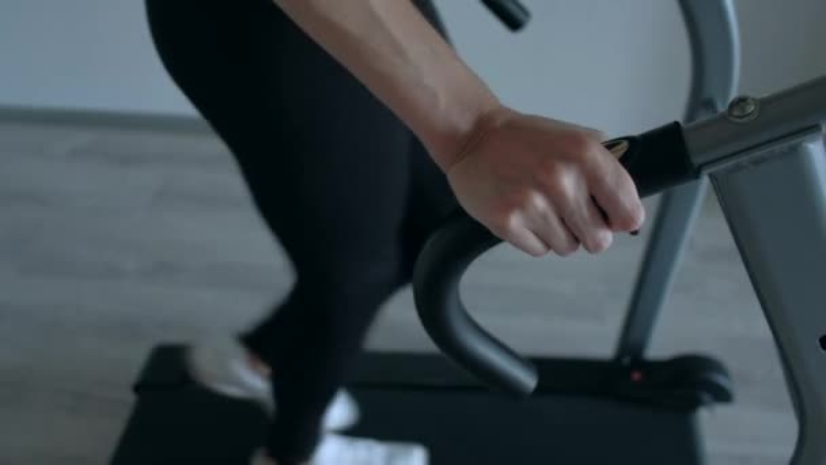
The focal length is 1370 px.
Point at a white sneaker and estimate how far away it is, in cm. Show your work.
Position in the image: (253, 385)
Edge pixels: (186, 355), (357, 420)
Size in pixels = √((357 - 186)² + (420 - 355)²) = 183 px
Real size ≈ 22.0 cm
Depth = focal length · real size / size in pixels = 1370 · 22.0 / 183 = 164.7 cm
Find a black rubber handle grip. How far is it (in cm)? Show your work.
Position in the image: (473, 239)
Edge pixels: (432, 337), (679, 128)
Size in pixels = √((679 - 432)² + (337 - 128)²) = 324 px
Real size ≈ 22.4 cm
Depth = focal length · real size / size in pixels = 1370 · 22.4 / 324 = 94.7 cm
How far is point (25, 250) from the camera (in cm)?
223.2
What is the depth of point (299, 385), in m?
1.44
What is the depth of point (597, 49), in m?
2.24
